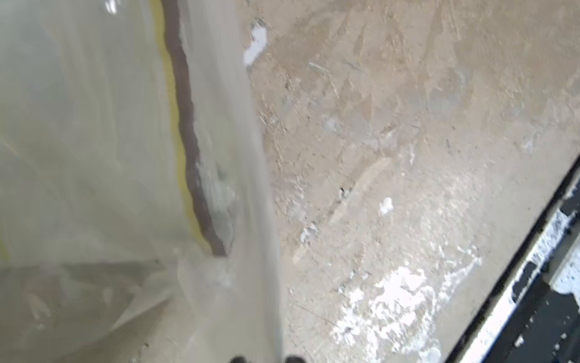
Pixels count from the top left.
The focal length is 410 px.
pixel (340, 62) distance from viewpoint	24.3cm.
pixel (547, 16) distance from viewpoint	25.4cm.
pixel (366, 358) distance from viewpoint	23.4cm.
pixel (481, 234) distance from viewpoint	24.3cm.
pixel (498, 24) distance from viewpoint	25.2cm.
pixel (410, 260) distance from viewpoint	23.9cm.
